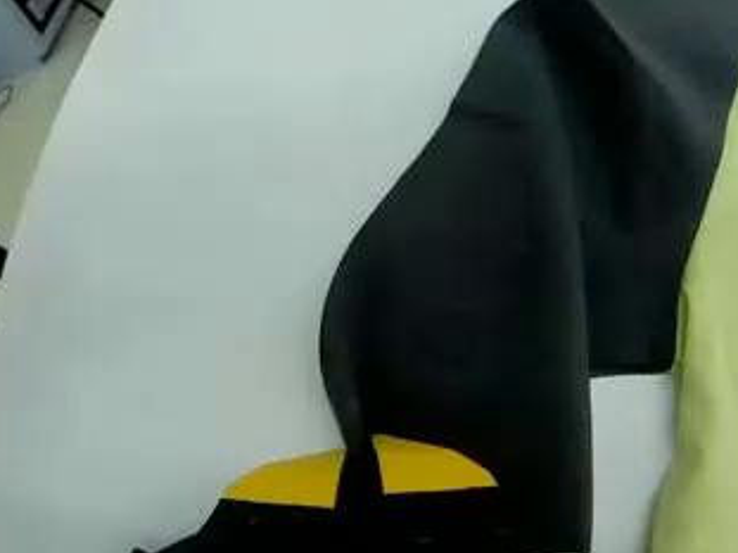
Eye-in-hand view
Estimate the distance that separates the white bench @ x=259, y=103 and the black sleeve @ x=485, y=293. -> The Euclidean distance from the white bench @ x=259, y=103 to the black sleeve @ x=485, y=293 measures 0.116 m.
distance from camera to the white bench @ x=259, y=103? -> By my estimate, the white bench @ x=259, y=103 is 0.184 m from the camera.
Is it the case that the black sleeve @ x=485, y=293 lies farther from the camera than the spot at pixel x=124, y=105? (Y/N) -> N
